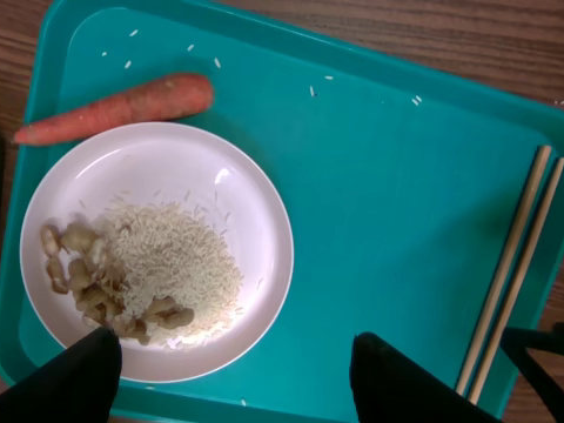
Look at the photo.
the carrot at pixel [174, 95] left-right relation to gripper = Left.
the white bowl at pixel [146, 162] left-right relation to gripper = Left.
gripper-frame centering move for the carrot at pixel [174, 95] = 39 mm to the left and 33 mm up.
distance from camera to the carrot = 238 mm.
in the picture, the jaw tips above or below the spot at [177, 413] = Above.
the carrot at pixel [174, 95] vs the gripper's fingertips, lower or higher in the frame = Higher.
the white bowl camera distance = 263 mm.
